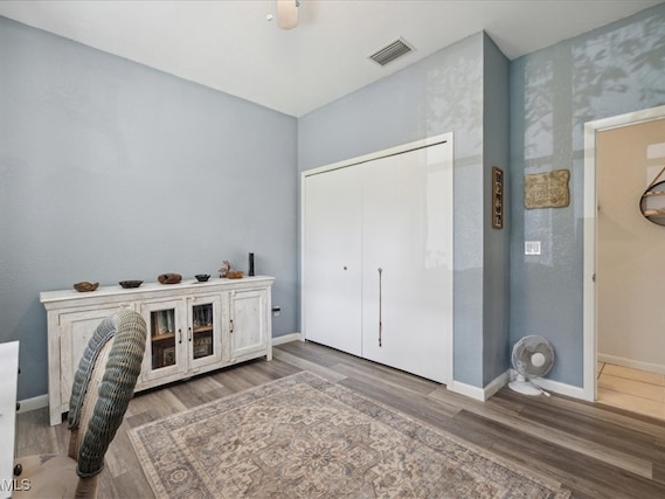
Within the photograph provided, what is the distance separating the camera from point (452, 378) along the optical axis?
2.62 meters

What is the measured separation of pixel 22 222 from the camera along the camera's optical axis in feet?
7.33

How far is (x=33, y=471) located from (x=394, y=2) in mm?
2992

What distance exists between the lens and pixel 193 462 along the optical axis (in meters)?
1.72

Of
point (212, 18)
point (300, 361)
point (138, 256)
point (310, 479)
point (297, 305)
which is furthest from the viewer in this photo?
point (297, 305)

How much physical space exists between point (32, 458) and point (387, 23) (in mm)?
3076

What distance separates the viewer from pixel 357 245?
11.1 ft

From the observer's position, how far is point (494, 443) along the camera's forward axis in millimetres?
1940

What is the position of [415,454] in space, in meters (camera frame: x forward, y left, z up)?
(1.82, -0.47, -1.16)

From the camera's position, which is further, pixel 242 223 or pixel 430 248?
pixel 242 223

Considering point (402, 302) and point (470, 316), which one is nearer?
point (470, 316)

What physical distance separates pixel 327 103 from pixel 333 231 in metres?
1.47

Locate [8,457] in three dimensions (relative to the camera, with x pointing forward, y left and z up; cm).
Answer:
(70, 73, -47)

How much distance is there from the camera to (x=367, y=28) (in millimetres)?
2401

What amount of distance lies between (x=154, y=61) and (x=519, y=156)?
3258 mm

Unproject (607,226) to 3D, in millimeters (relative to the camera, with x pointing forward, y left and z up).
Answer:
(3330, -2787, 238)

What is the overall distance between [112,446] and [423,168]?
2.94 metres

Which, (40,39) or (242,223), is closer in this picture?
(40,39)

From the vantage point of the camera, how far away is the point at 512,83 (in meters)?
2.81

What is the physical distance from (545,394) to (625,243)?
5.95 ft

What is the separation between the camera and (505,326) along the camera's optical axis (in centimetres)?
279

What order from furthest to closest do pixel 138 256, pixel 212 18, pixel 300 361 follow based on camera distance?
pixel 300 361, pixel 138 256, pixel 212 18

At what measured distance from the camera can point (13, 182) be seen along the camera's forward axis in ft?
7.21
